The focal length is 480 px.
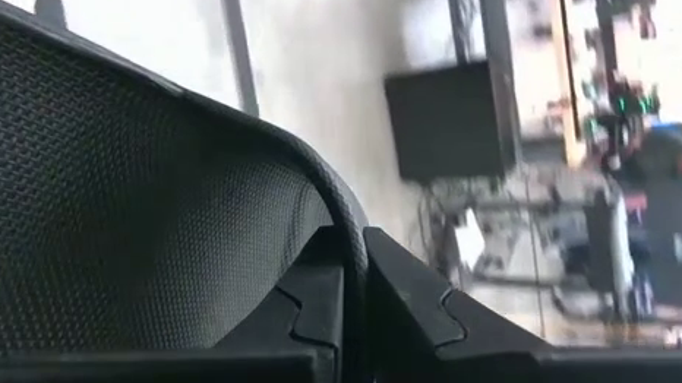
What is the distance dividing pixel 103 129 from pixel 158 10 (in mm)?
1575

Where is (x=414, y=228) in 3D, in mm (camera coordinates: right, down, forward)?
(424, 214, 2833)

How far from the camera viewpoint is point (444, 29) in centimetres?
297.6

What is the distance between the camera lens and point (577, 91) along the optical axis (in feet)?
7.912

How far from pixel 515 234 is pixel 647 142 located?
1155mm

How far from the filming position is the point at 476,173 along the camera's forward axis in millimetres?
2413

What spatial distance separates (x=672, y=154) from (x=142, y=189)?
3146mm

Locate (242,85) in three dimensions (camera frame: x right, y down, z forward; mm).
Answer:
(-371, -397, 1757)

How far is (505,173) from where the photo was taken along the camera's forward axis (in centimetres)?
235.5

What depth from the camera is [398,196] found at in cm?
269.3

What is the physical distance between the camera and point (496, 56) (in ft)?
7.767

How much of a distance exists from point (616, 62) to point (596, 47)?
0.211m

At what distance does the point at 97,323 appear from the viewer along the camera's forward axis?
0.105m

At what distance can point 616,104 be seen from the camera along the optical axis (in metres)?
2.716

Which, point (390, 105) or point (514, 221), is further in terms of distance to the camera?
point (514, 221)

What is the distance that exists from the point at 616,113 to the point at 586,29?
22.78 inches

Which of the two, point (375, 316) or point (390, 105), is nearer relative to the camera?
point (375, 316)

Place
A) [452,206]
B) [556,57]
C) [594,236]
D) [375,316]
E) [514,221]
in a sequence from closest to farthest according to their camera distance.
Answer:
[375,316]
[556,57]
[594,236]
[452,206]
[514,221]

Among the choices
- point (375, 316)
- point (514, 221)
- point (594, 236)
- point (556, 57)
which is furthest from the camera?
point (514, 221)

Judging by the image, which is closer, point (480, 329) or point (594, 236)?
point (480, 329)

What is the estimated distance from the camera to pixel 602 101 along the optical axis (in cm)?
269.9

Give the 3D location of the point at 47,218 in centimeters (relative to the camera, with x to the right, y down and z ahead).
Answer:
(-6.0, 0.6, 9.5)

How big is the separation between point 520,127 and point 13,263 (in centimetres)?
280.5
